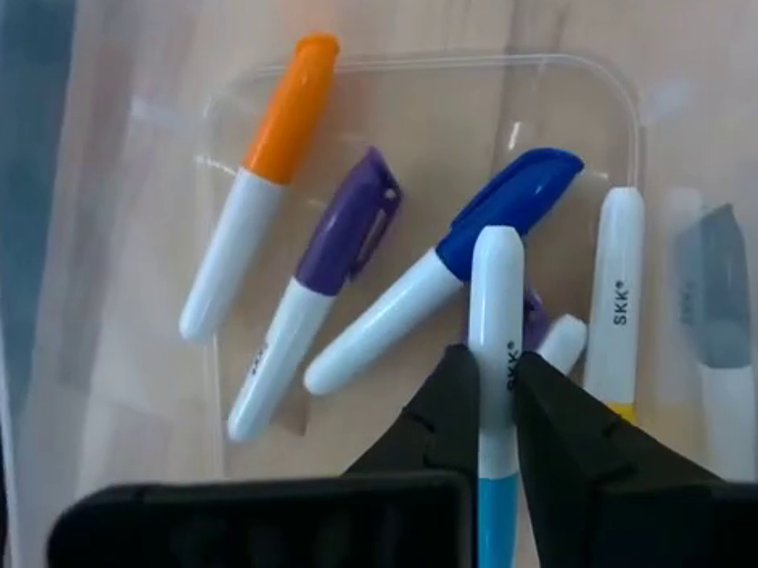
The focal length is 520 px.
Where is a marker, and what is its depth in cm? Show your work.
Location: (277, 150)
Edge pixels: (189, 338), (329, 36)
Span in the image = √((329 − 189)² + (338 − 36)²) = 333 px
Physical span ≈ 8.7 cm
Depth = focal length × physical span / span in the image = 520 × 8.7 / 333 = 13.6 cm
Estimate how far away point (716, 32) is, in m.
0.118
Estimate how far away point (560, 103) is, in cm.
12.5
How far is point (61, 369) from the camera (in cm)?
15.4
